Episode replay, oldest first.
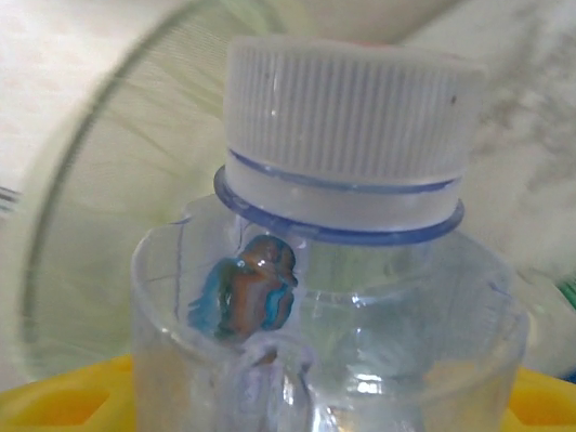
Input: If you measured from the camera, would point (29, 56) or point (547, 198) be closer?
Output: Point (547, 198)
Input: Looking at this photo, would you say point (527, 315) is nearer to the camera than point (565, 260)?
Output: Yes
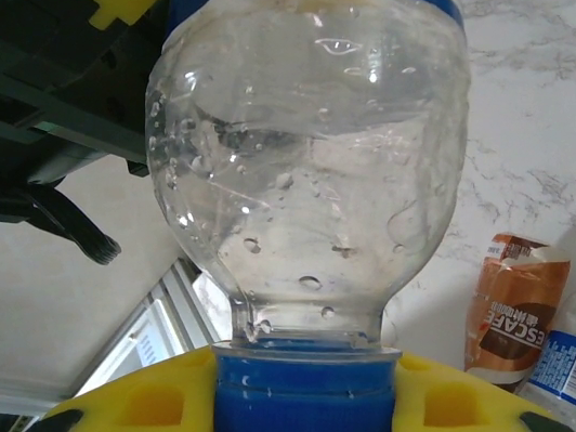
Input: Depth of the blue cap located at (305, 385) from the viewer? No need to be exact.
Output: 67 mm
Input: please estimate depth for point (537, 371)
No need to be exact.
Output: 288 mm
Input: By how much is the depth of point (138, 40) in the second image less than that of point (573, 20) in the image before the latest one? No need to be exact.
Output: 288 mm
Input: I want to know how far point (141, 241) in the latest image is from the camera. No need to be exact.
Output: 633 mm
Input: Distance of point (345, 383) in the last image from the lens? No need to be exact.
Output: 68 mm
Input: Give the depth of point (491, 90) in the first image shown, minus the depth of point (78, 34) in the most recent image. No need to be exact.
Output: 361 mm
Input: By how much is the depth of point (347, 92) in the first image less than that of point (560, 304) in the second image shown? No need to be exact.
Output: 251 mm
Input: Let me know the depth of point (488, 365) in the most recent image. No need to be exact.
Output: 310 mm
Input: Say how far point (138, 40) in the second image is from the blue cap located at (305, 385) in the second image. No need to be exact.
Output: 96 mm
